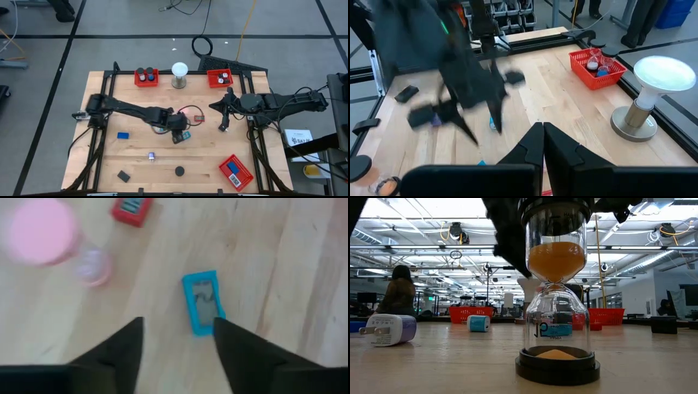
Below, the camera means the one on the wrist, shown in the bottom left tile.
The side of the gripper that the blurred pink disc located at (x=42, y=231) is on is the left.
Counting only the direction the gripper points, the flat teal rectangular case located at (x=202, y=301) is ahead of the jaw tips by 94 mm.
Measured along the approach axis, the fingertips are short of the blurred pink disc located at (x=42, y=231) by 24 mm.
